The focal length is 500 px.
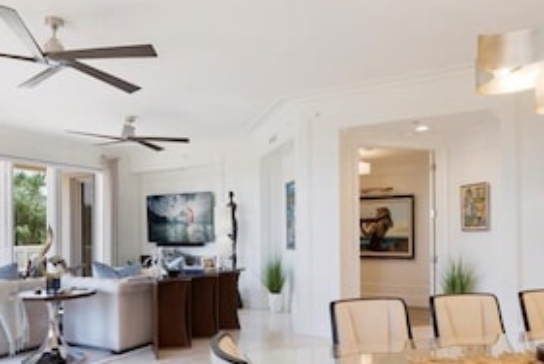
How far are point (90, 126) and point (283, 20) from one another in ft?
14.8

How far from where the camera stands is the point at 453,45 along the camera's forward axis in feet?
14.2

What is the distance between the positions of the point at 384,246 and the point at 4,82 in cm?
595

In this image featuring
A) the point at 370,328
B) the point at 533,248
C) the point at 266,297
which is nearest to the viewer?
the point at 370,328

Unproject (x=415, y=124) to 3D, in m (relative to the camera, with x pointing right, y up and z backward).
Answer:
(1.52, 0.57, -5.50)

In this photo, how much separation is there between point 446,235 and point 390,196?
6.71 ft

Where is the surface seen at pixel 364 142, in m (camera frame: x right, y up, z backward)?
(1.08, 0.43, -6.01)

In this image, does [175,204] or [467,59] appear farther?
[175,204]

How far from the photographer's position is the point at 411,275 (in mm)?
8081

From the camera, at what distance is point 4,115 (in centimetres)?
657

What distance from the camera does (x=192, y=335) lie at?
228 inches

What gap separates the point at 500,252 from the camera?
15.9 ft

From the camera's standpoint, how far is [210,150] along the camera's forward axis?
867 cm

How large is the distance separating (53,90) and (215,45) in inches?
90.3

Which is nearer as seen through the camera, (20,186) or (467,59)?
(467,59)

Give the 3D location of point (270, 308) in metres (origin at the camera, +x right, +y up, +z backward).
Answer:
(-0.04, -2.02, -7.67)

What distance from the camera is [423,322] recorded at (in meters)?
6.78

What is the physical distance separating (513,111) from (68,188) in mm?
7393

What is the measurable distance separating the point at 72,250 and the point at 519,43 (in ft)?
28.5

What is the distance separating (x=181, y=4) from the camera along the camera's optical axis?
3.44 metres

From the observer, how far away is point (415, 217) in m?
8.12

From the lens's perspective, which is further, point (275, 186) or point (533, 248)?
point (275, 186)

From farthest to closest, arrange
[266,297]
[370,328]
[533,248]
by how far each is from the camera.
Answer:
[266,297]
[533,248]
[370,328]
